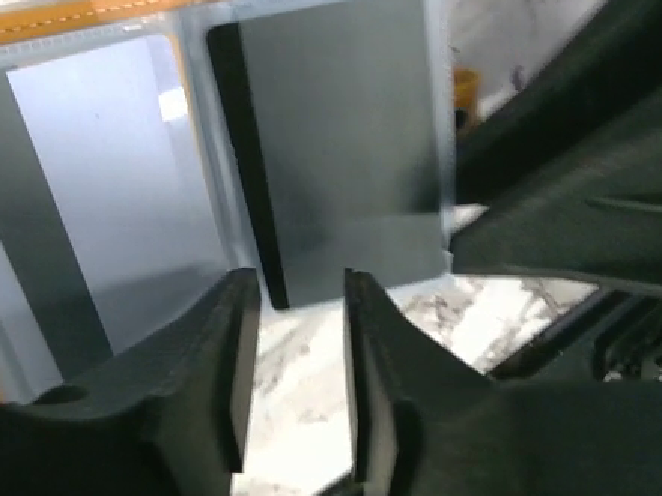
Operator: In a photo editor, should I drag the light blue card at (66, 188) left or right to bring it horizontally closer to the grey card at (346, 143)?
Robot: right
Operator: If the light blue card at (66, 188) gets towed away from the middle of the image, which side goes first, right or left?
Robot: left
